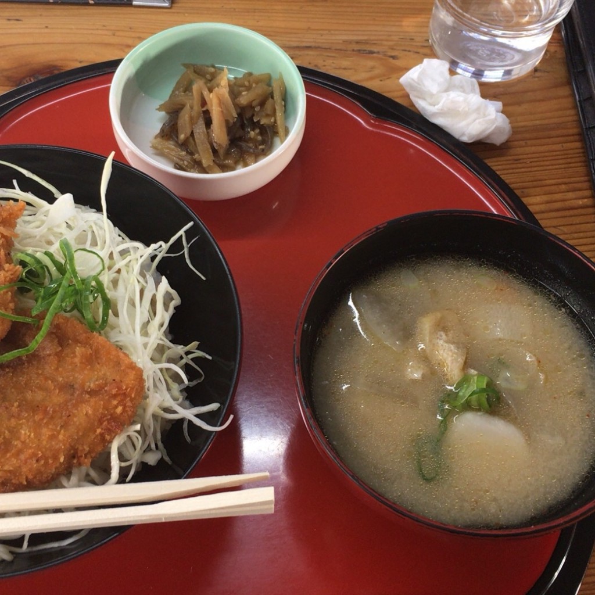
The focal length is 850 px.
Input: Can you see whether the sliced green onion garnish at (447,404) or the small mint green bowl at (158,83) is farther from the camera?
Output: the small mint green bowl
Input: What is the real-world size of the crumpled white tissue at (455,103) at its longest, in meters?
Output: around 0.056 m
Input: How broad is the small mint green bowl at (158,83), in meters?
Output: around 0.090 m
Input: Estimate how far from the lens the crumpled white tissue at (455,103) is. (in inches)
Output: around 15.5 in
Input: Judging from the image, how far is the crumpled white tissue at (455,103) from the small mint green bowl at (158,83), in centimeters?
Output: around 14.0 cm
